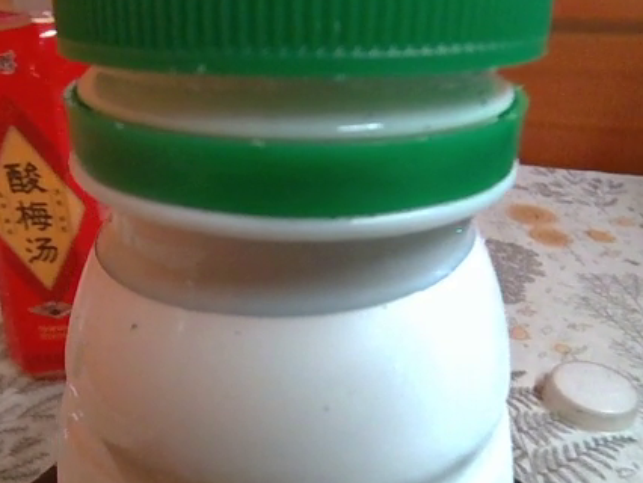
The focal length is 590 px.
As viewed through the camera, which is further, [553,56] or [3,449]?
[553,56]

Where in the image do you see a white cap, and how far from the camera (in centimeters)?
[589, 393], 29.0 centimeters

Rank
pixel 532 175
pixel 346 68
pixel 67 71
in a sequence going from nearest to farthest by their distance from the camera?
pixel 346 68
pixel 67 71
pixel 532 175

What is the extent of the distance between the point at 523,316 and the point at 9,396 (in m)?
0.292

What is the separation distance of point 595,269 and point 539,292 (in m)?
0.057

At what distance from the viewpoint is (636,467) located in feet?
0.858

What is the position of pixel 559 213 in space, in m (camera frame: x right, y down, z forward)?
(0.193, -0.022, 0.504)

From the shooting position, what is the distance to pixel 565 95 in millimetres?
620

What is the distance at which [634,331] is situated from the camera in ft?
1.164

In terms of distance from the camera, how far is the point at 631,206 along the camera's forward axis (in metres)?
0.520

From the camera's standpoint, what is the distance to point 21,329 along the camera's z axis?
27.4cm

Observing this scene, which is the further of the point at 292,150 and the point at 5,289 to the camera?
the point at 5,289

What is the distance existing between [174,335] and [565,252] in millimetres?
436

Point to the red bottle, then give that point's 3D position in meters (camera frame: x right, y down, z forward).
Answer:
(21, 160), at (-0.127, -0.034, 0.239)

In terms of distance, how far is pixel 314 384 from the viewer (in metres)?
0.044

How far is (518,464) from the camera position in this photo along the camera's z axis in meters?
0.259

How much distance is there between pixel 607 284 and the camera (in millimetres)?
402

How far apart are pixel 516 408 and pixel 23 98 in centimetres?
26.2

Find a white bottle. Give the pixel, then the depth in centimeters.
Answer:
[286, 403], 4.4 centimeters

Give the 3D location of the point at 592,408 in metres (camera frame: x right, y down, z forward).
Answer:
(0.125, 0.077, 0.281)
